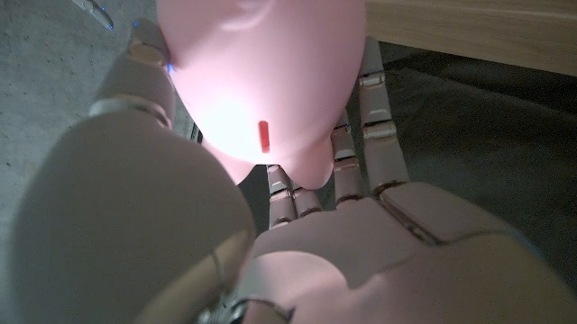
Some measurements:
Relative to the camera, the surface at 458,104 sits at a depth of 46 centimetres.
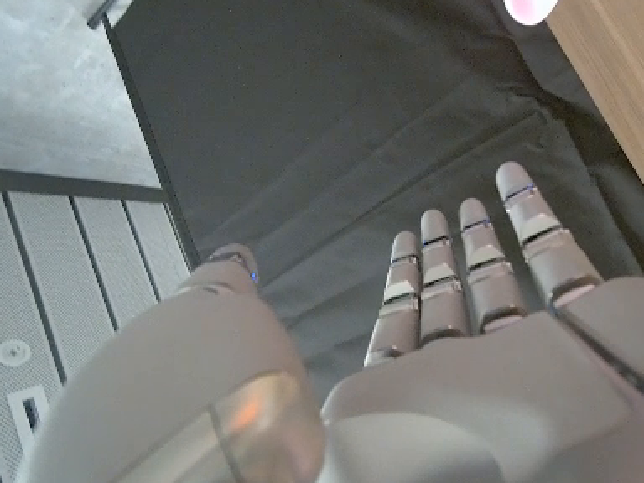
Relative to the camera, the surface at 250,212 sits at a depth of 82 centimetres.
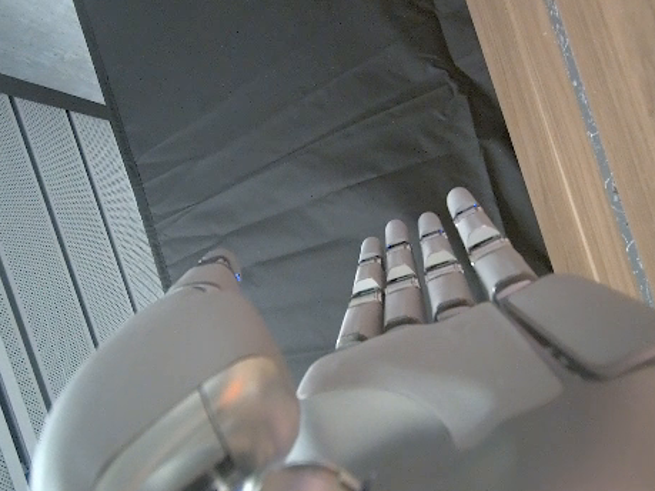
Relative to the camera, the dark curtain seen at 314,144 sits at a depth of 65 centimetres.
